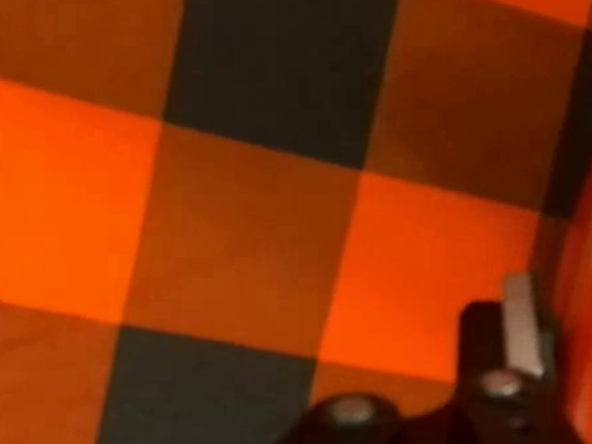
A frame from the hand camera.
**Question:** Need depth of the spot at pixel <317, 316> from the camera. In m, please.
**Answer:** 0.203 m

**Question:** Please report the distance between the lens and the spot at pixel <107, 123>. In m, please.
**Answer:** 0.192 m

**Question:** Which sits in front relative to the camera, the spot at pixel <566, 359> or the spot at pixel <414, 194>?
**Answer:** the spot at pixel <566, 359>

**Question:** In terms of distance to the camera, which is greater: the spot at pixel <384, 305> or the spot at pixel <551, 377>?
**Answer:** the spot at pixel <384, 305>

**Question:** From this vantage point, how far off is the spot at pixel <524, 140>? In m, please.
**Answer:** 0.200 m

